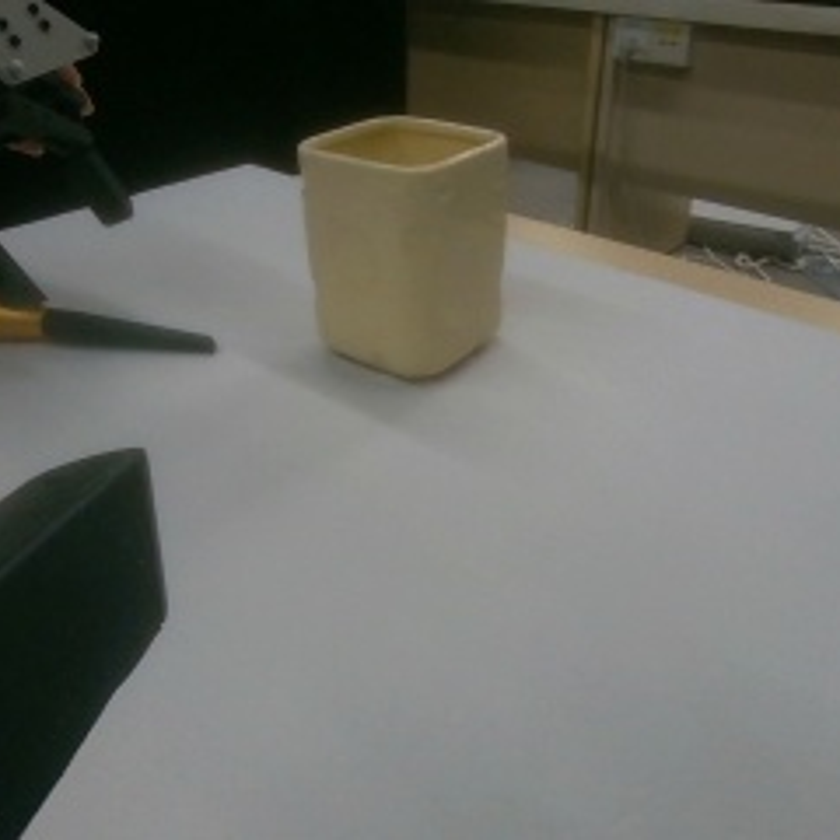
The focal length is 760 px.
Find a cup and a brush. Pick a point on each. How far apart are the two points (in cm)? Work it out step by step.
Cup: at (407, 239), depth ~ 33.7 cm
Brush: at (36, 316), depth ~ 40.6 cm
Offset across the image ~ 20.5 cm
Depth offset = 40.6 - 33.7 = 6.9 cm
Total distance = sqrt(offset across the image**2 + depth offset**2) = sqrt(20.5**2 + 6.9**2) = 21.6 cm
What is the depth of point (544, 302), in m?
0.465
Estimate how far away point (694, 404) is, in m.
0.371
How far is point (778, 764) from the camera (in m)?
0.213
